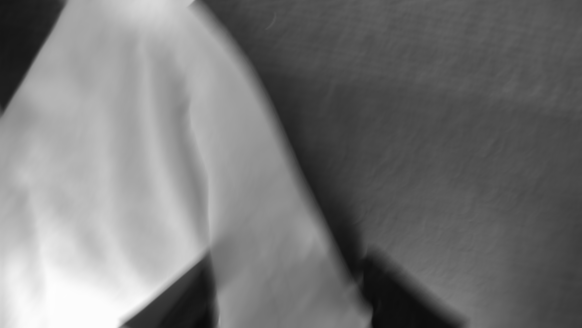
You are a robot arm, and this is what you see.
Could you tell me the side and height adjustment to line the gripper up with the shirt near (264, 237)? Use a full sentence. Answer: In the wrist camera view, aligning the jaws with the shirt near (264, 237) takes a move of 8 mm to the left and 8 mm up.
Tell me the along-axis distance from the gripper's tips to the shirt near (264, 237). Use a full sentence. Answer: The along-axis distance from the fingertips to the shirt near (264, 237) works out to 6 mm.
